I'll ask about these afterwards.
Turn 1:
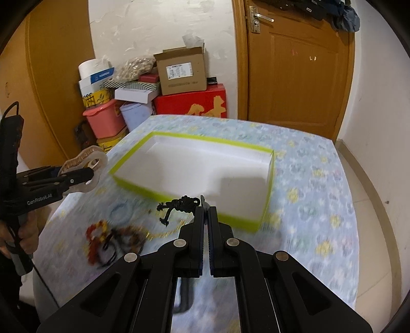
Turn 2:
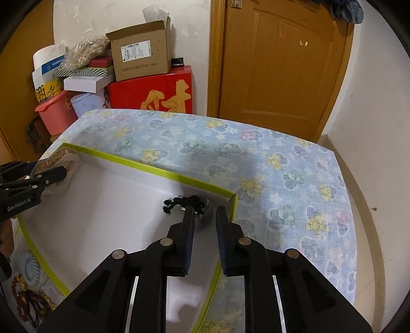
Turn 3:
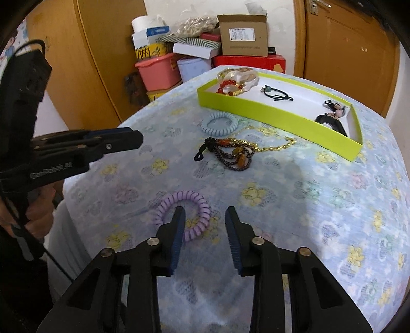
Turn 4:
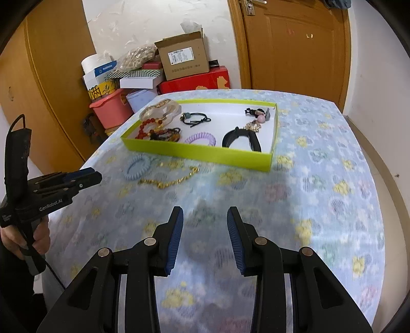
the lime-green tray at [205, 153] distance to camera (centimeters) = 21.7
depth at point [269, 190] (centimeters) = 18.0
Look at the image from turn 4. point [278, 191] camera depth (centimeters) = 17.6
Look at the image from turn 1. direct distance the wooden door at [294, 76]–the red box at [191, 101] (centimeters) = 68.1
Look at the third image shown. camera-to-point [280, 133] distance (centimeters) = 20.0
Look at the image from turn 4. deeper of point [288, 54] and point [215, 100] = point [288, 54]
